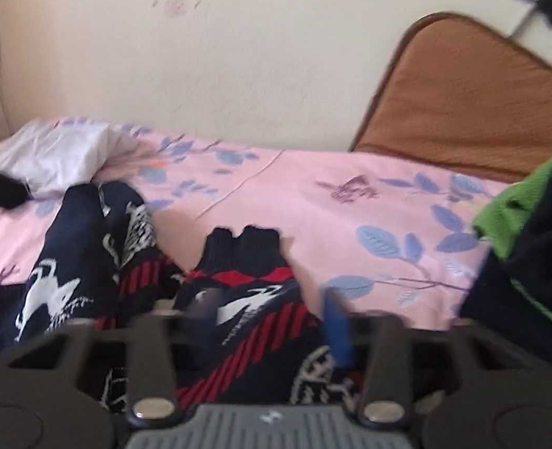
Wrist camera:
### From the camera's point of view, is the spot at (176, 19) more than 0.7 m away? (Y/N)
N

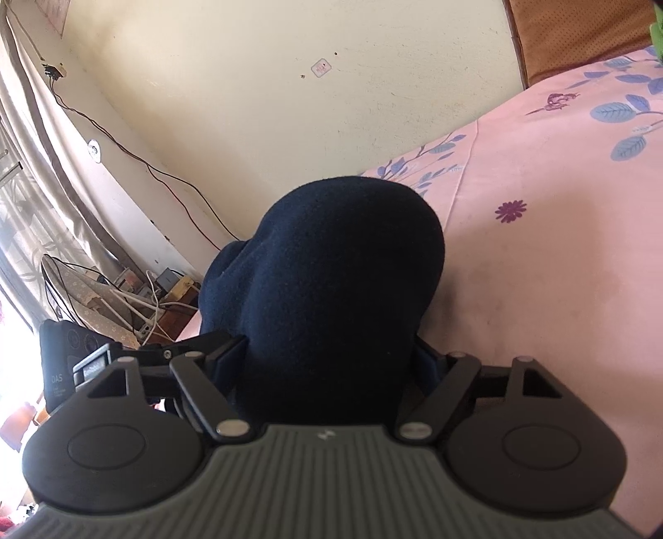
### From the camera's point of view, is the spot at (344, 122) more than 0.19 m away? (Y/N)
Y

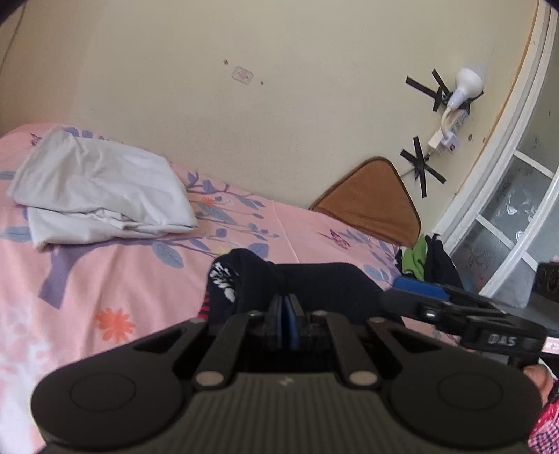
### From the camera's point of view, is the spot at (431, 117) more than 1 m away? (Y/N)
N

